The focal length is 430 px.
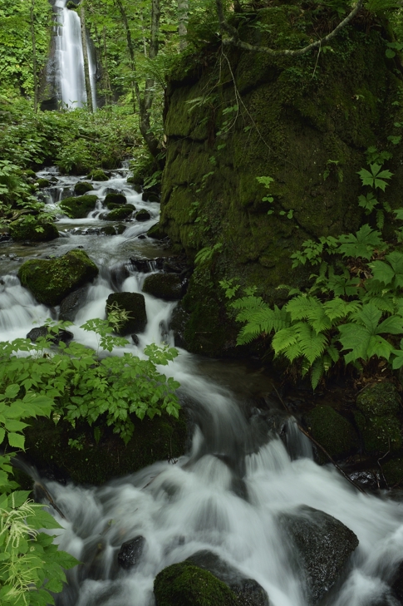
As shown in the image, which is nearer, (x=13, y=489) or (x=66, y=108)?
(x=13, y=489)

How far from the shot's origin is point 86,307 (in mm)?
6616

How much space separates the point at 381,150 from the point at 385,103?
0.68m

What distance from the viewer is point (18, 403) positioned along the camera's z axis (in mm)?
2503

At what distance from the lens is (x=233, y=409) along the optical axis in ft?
16.2

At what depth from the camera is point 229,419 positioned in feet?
16.1

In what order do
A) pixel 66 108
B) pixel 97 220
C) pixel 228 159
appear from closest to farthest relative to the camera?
pixel 228 159 < pixel 97 220 < pixel 66 108

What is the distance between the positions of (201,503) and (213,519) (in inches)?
7.2

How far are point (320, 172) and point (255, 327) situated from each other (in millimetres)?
2180

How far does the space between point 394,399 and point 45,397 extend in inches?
135

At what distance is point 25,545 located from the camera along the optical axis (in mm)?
2177

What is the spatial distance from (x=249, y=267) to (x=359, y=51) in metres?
3.05

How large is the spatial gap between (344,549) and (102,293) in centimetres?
480

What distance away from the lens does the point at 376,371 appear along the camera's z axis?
15.4 ft

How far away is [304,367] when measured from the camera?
4.60 meters

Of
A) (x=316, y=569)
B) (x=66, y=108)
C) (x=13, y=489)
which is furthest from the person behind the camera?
(x=66, y=108)

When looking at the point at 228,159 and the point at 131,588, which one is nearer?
the point at 131,588

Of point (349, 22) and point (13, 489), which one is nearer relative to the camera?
point (13, 489)

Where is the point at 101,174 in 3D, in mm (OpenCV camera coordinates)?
(-2988, -3833, 12648)

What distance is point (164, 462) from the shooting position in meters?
4.41

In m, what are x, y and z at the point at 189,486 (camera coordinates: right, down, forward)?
(-0.12, 1.80, 4.27)

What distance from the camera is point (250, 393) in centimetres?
512

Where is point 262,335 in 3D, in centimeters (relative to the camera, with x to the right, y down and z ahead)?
(76, 40, 539)
